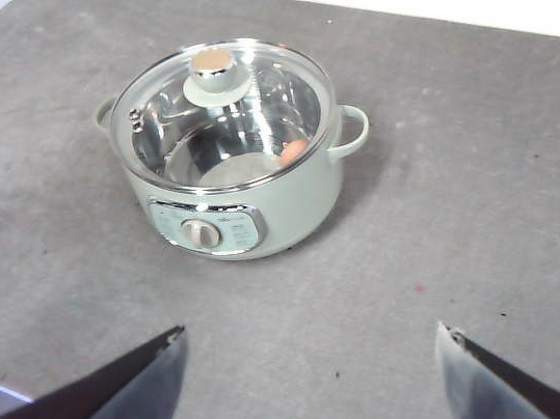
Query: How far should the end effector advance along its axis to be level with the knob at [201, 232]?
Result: I'd say 326 mm.
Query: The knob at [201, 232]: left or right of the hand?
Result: The answer is left.
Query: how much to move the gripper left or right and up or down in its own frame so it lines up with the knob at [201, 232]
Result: Move the gripper 119 mm left and 83 mm down.
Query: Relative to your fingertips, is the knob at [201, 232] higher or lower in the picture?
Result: In the picture, the knob at [201, 232] appears higher than the fingertips.
